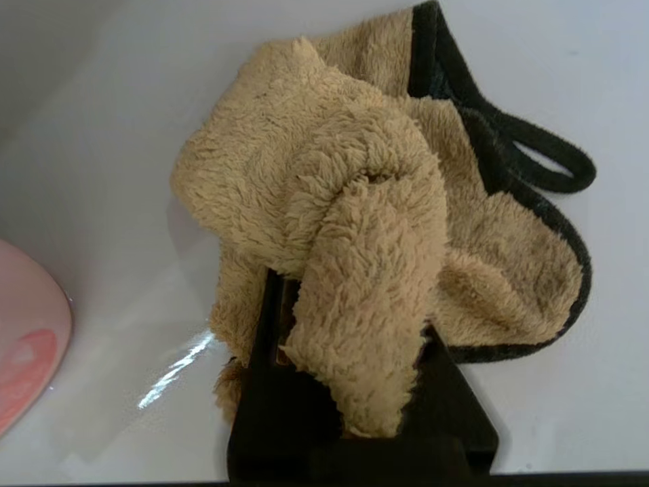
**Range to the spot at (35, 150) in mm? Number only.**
171

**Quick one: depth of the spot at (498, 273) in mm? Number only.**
152

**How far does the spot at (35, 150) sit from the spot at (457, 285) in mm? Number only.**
173

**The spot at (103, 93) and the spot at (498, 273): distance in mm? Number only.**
168

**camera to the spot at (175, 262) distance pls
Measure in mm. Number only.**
172

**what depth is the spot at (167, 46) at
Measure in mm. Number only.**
176

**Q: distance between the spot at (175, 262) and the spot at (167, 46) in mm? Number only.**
89

